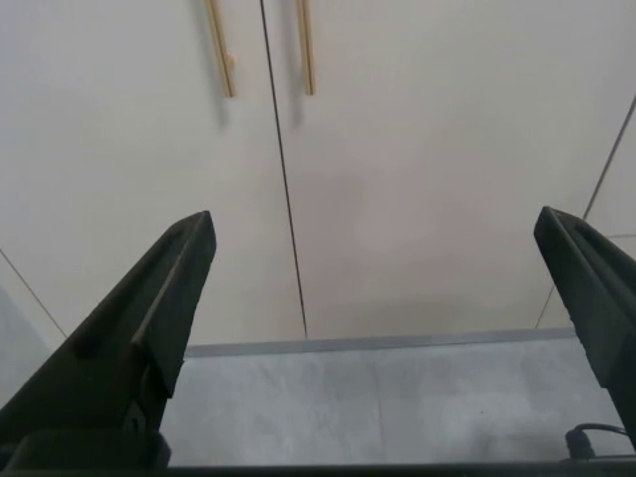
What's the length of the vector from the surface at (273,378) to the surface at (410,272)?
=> 33.2 cm
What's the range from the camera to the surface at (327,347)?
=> 81.0 cm
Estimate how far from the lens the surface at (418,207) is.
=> 55.4 cm
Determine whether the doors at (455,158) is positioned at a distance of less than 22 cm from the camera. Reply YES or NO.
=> NO
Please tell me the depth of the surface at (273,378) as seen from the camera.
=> 78.2 cm
